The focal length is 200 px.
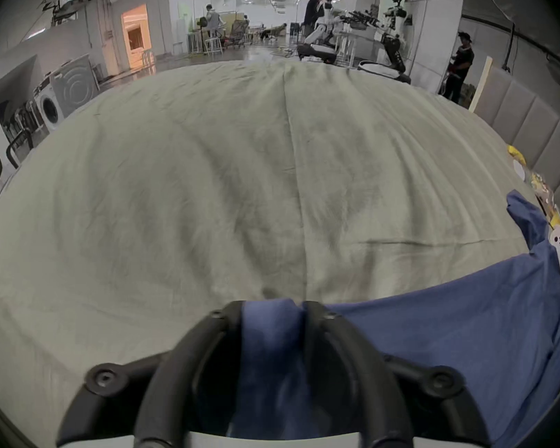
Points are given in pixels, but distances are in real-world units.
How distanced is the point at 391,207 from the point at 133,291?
8.35 inches

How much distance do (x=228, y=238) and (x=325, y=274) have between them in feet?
0.222

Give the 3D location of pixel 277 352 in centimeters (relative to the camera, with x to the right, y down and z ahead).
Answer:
(-0.1, 6.2, 8.2)

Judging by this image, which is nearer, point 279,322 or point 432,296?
point 279,322

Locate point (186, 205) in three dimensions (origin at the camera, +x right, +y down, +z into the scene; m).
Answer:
(-0.075, -0.015, 0.145)

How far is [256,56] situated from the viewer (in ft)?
10.364

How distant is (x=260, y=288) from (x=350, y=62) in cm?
423.8

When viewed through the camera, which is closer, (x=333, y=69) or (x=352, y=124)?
(x=352, y=124)

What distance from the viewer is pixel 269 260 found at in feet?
0.405

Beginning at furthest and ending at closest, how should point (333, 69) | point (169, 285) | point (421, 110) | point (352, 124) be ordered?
point (333, 69), point (421, 110), point (352, 124), point (169, 285)

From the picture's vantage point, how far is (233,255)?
0.407 feet

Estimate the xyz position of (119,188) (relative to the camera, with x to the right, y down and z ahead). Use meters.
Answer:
(-0.163, -0.035, 0.153)

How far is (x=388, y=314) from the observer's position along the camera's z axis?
10.3 centimetres

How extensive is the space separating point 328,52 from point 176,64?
3.448 metres

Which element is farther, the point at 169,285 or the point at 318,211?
the point at 318,211

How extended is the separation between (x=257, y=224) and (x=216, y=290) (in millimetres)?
54

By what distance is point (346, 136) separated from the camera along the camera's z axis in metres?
0.219

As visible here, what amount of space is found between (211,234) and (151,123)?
0.237 m

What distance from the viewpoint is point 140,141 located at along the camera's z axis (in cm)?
20.2

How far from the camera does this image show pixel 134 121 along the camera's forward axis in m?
0.242

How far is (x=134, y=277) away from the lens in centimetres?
10.8

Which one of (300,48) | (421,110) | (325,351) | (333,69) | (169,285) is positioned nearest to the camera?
(325,351)

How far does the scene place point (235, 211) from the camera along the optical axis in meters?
0.144
